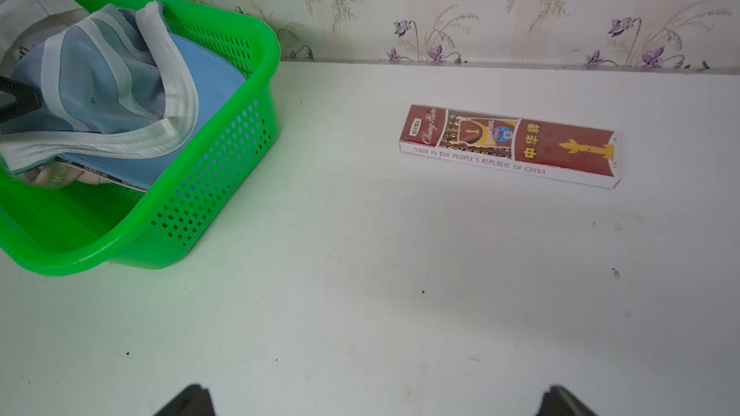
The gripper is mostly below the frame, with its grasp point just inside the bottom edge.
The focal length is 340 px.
Question: Does the red carton at column 509, row 144 appear on the right-hand side relative to the gripper?
Answer: yes

Question: What's the remaining forward stroke to the red carton at column 509, row 144 (centimetres)? Leave out the unit.
Answer: 24.5

